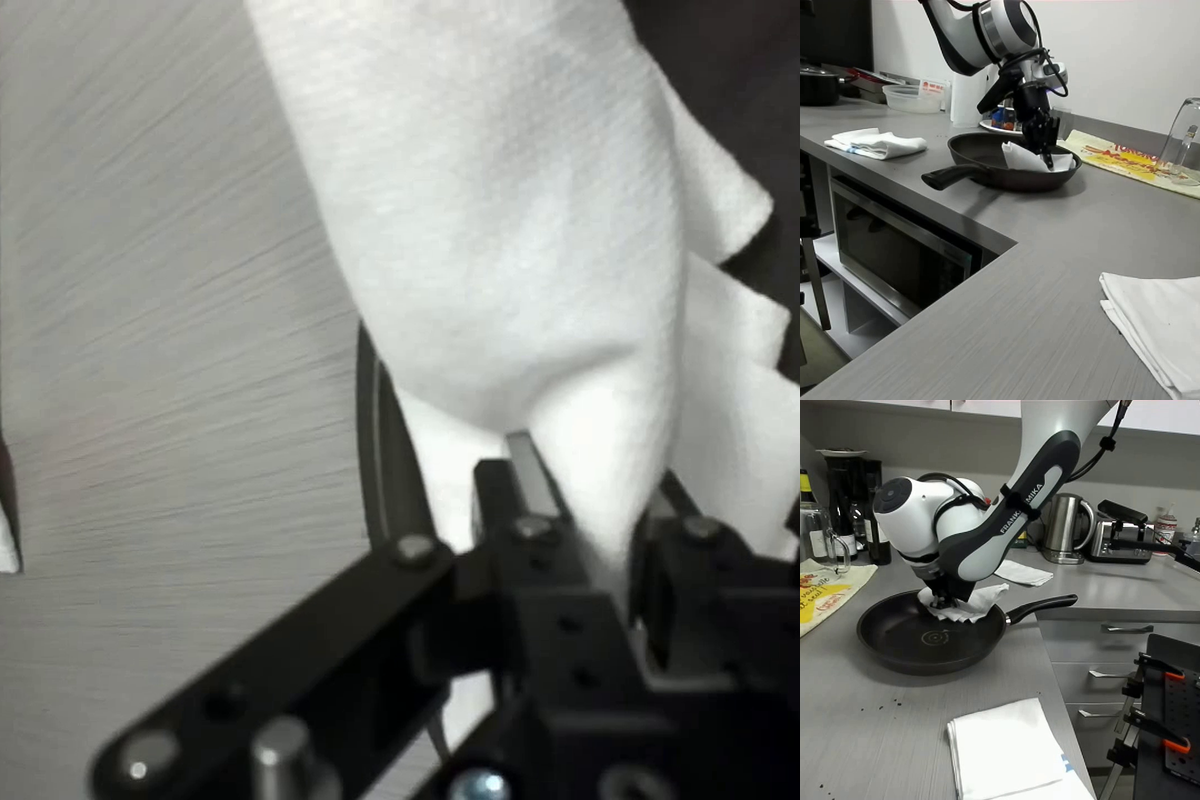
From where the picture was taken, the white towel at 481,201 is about 5.4 inches away.
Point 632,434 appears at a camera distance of 5.5 inches.
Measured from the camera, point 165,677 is 16.1 inches away.
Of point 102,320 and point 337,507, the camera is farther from point 102,320.
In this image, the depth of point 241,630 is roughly 13.9 inches.
